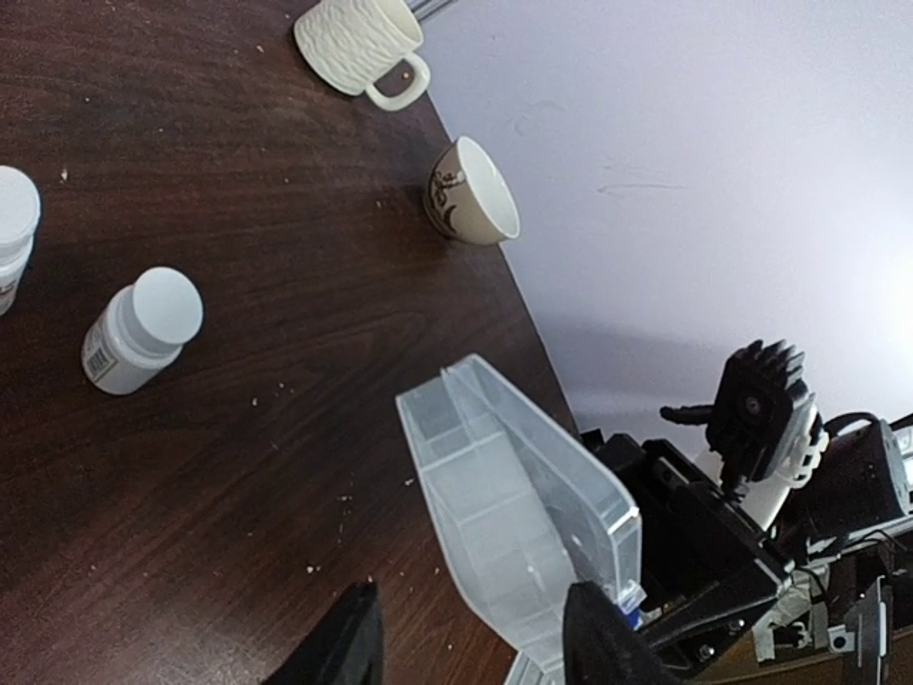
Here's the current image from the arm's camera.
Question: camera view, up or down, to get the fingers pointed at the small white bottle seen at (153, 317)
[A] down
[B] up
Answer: [B]

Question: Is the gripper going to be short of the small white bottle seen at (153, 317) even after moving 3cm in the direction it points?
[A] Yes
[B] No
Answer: [A]

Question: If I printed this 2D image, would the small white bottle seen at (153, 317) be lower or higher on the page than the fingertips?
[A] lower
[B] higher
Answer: [B]

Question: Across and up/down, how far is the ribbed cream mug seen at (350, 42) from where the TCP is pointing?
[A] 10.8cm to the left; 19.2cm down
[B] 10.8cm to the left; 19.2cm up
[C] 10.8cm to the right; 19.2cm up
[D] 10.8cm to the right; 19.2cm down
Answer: [B]

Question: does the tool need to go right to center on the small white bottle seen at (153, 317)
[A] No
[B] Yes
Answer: [A]

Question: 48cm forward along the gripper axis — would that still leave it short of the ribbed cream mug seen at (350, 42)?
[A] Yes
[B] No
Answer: [B]

